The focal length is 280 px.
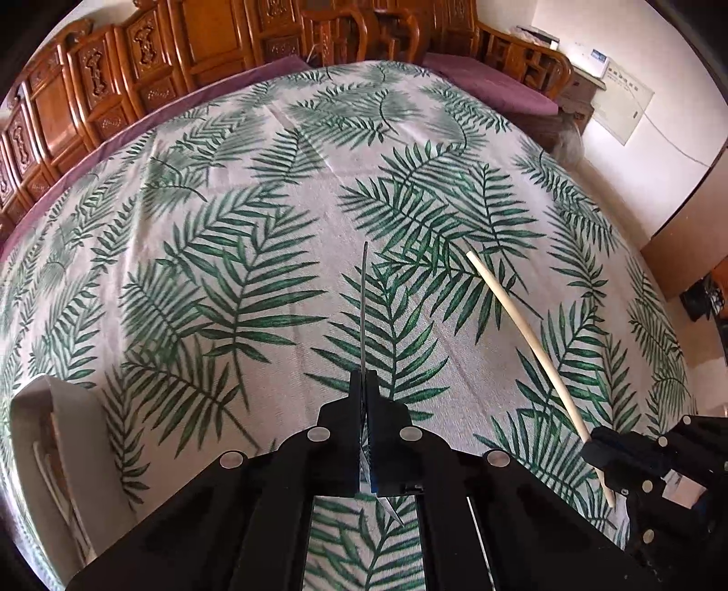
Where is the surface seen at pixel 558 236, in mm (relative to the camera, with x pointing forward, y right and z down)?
(211, 184, -69)

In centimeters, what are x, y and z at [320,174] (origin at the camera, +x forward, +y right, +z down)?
(22.9, -3.9, -12.1)

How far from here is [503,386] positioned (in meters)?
0.157

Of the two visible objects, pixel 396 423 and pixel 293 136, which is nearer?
pixel 396 423

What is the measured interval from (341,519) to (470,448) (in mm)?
85

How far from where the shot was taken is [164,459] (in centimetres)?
12.7

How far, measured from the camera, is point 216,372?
6.10 inches

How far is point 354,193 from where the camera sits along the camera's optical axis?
0.718 ft

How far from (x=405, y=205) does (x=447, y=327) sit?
0.106 m

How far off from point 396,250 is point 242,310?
114mm

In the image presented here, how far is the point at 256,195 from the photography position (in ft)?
0.710

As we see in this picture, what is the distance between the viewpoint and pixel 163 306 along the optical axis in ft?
0.564

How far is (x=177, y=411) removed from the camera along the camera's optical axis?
0.142 meters

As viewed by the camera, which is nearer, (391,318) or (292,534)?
(292,534)

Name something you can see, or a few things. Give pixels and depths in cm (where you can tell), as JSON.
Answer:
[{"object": "metal spoon", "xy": [364, 309], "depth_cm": 17.2}, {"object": "grey-white utensil tray", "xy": [68, 431]}, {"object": "tablecloth", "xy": [273, 204], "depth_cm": 21.2}, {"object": "chopstick", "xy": [523, 328]}]

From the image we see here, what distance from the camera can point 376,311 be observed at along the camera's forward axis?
176 millimetres

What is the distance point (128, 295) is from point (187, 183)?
13.1cm

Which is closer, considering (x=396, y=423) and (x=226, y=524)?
(x=226, y=524)
